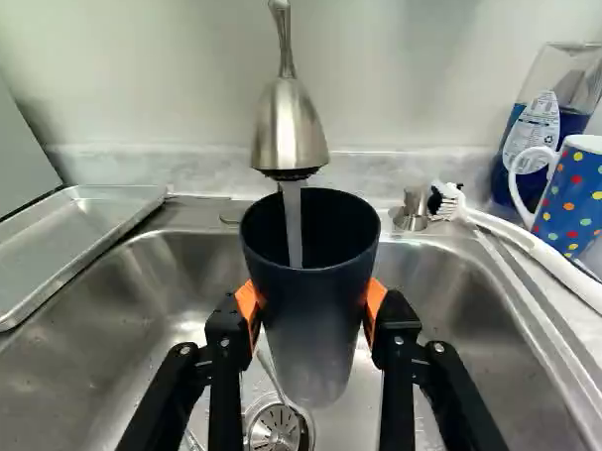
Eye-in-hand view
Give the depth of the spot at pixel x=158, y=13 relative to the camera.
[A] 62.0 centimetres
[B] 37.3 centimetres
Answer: B
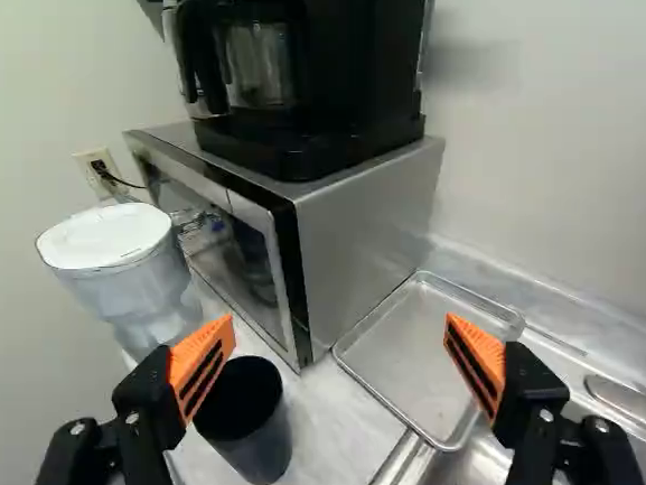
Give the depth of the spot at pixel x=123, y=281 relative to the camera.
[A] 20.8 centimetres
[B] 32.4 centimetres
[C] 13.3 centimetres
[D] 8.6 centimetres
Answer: B
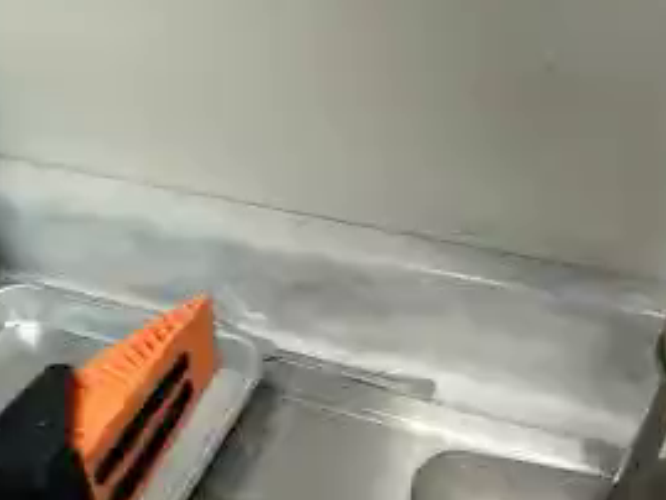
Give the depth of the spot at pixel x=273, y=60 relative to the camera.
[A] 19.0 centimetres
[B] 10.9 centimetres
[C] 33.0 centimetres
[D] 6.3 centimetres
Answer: C
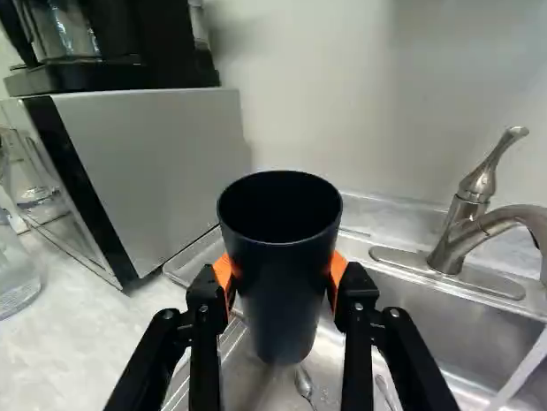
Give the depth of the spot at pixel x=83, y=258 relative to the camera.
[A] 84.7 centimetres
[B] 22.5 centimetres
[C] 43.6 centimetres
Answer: C
